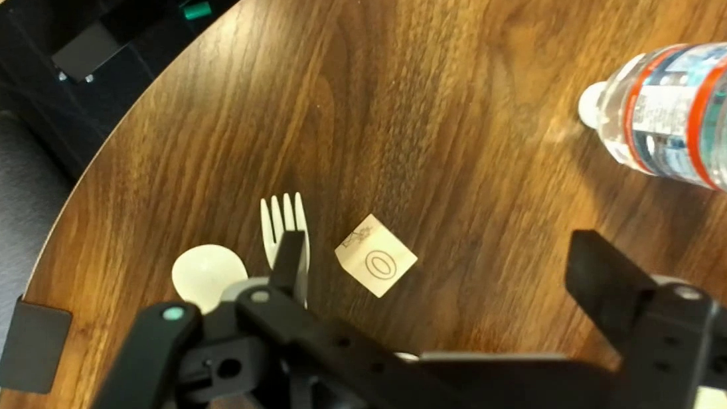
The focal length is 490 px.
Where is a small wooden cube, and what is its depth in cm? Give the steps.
Location: (378, 256)
Opposite edges: (350, 234), (398, 280)
Apparent span = √((398 - 350)² + (280 - 234)²) = 66 px
Physical span ≈ 3.6 cm
Depth = focal length · physical span / apparent span = 490 · 3.6 / 66 = 26.7 cm
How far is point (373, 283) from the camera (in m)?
0.260
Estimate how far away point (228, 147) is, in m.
0.256
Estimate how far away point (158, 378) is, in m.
0.089
